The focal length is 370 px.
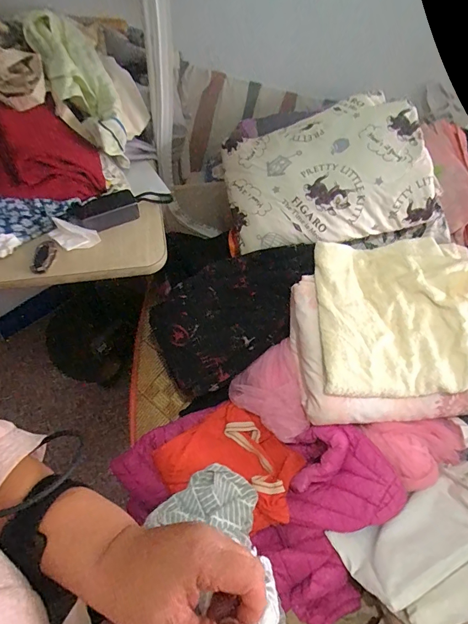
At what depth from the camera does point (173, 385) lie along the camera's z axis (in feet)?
3.062

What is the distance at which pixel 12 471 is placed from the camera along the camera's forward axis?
28.3 cm

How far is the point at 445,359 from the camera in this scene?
0.726 m

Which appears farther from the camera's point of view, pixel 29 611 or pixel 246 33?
pixel 246 33

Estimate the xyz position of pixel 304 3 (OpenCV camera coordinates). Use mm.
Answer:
(193, -847, 1013)

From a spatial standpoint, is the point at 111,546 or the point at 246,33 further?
the point at 246,33

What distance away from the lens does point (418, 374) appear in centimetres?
72.7

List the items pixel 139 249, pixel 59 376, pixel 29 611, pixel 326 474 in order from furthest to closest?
pixel 59 376 → pixel 139 249 → pixel 326 474 → pixel 29 611

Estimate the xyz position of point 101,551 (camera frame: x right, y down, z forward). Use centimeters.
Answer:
(-9.1, 16.6, 25.5)

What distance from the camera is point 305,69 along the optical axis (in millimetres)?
1120

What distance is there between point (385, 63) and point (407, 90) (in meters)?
0.114

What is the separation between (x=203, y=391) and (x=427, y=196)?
63.7cm

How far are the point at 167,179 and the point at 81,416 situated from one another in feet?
2.835

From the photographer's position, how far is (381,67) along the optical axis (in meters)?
1.155

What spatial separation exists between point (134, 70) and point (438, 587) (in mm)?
1193

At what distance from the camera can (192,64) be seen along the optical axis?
1.015 m

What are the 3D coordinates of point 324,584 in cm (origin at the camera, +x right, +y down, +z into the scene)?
(16.7, 50.0, 67.6)

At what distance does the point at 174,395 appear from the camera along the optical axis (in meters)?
0.925

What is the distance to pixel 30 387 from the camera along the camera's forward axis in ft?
4.366

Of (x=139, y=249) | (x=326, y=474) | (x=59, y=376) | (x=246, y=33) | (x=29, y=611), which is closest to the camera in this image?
(x=29, y=611)

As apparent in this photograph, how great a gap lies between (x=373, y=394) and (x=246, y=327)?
0.950 feet

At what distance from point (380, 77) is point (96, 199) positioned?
98.3cm

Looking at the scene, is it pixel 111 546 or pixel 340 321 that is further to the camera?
pixel 340 321
